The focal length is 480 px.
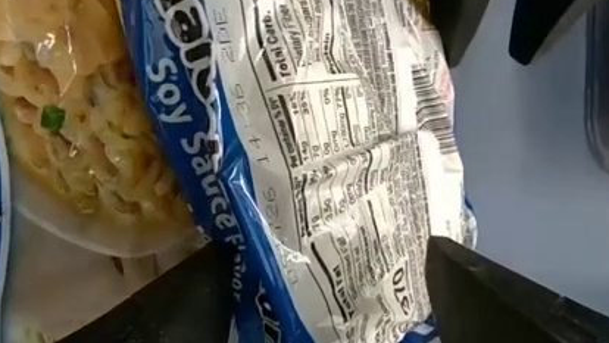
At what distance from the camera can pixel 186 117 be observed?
0.09m

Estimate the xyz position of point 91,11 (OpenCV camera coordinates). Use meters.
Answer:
(-0.043, -0.032, 0.097)

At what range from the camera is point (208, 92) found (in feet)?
0.29

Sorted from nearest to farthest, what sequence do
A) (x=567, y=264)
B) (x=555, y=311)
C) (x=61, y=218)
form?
(x=555, y=311), (x=61, y=218), (x=567, y=264)

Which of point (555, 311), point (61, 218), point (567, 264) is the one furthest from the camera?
point (567, 264)

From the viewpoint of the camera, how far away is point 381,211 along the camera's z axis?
0.388 ft

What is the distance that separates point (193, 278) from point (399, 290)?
0.196 feet

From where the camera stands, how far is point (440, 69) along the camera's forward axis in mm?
137

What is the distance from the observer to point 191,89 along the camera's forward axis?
3.53 inches

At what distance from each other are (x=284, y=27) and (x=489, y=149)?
0.460 feet

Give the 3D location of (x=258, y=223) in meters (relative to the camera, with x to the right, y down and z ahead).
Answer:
(-0.009, 0.010, 0.093)

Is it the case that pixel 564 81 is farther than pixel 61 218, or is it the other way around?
pixel 564 81

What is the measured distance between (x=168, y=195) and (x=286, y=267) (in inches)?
1.23

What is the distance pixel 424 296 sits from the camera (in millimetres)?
130

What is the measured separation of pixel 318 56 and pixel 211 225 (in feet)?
0.14

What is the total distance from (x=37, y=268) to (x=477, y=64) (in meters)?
0.18

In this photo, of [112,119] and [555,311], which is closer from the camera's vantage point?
[555,311]

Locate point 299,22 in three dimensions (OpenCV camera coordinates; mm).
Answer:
(-1, -30, 98)

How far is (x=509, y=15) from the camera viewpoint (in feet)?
0.71

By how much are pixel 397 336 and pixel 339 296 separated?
0.03 meters

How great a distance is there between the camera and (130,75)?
0.10 meters

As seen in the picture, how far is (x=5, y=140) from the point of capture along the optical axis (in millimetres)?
89
